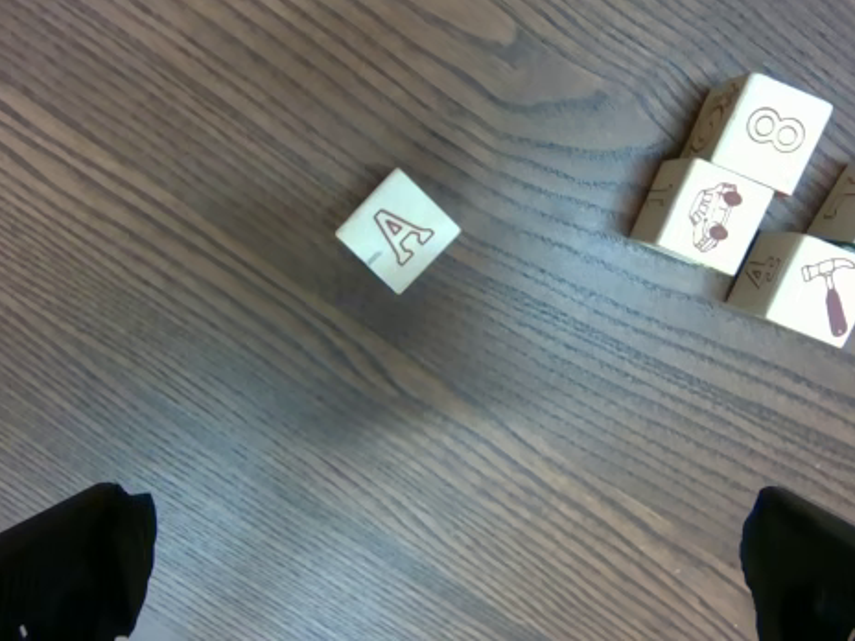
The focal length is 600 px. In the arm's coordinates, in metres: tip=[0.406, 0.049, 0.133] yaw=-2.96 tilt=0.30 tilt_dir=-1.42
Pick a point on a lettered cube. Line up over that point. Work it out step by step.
Lettered cube: pixel (704, 209)
Where the gripper would land: (419, 343)
Gap right in the picture ≈ 0.091 m
Gap up in the picture ≈ 0.052 m
Picture right, in the arm's axes = (cos(yaw), sin(yaw)) = (cos(-2.96), sin(-2.96)) = (-0.984, -0.181)
Picture up, in the arm's axes = (-sin(yaw), cos(yaw)) = (0.181, -0.984)
Move = gap right × picture right + gap up × picture up = 0.091 × (-0.984, -0.181) + 0.052 × (0.181, -0.984) = (-0.080, -0.068) m
Goal = tip + move = (0.406, 0.049) + (-0.080, -0.068) = (0.326, -0.019) m
Length of the move = √((-0.080)² + (-0.068)²) = 0.105 m
Already lined up (within 0.02 m)? 0.105 ≥ 0.02, so no
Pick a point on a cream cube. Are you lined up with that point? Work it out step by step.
Cream cube: pixel (397, 233)
Where the gripper would land: (419, 343)
Gap right in the picture ≈ -0.007 m
Gap up in the picture ≈ 0.043 m
Picture right, in the arm's axes = (cos(yaw), sin(yaw)) = (cos(-2.96), sin(-2.96)) = (-0.984, -0.181)
Picture up, in the arm's axes = (-sin(yaw), cos(yaw)) = (0.181, -0.984)
Move = gap right × picture right + gap up × picture up = -0.007 × (-0.984, -0.181) + 0.043 × (0.181, -0.984) = (0.015, -0.041) m
Goal = tip + move = (0.406, 0.049) + (0.015, -0.041) = (0.421, 0.008) m
Length of the move = √(0.015² + (-0.041)²) = 0.044 m
Lined up (within 0.02 m)? 0.044 ≥ 0.02, so no
